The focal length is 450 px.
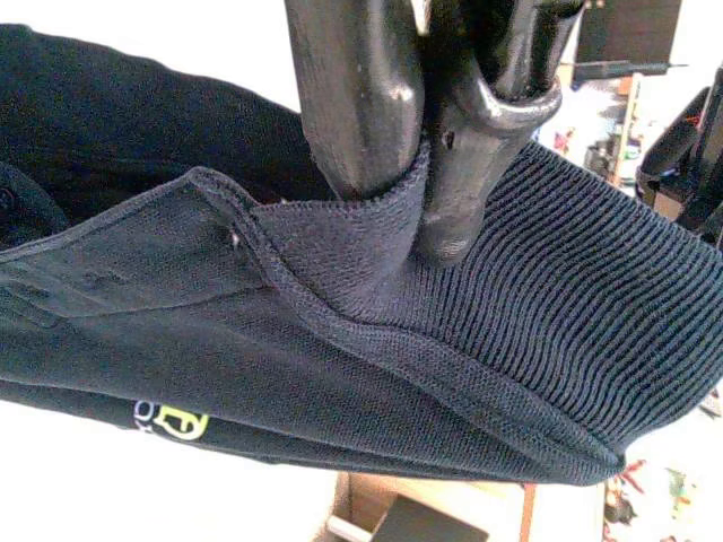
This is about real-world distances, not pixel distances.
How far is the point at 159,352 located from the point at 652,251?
154 mm

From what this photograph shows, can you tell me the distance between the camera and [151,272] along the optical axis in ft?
0.429

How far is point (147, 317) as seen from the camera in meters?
0.151

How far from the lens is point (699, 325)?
3.74 inches

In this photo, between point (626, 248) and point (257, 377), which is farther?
point (257, 377)

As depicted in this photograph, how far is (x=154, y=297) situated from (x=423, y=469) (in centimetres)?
9.6

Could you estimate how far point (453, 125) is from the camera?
0.061 metres

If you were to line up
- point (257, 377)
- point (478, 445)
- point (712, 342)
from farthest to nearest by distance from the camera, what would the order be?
1. point (257, 377)
2. point (478, 445)
3. point (712, 342)

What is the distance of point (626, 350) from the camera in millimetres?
101

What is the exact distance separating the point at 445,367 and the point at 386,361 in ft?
0.044

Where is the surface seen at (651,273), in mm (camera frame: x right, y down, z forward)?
(65, -1, 99)

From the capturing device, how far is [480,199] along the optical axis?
0.236ft

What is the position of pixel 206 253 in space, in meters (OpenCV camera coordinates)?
(-0.040, -0.006, 0.116)

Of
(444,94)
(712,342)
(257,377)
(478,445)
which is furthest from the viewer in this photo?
(257,377)

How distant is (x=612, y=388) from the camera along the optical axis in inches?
4.03

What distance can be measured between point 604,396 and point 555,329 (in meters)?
0.019

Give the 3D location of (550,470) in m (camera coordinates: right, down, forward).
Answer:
(0.047, 0.048, 0.110)

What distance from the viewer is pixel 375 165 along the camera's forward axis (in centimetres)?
6.2

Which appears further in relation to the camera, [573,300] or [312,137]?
[573,300]

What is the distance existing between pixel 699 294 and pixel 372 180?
8.1 centimetres

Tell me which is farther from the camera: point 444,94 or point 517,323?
point 517,323

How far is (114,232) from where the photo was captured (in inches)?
4.82
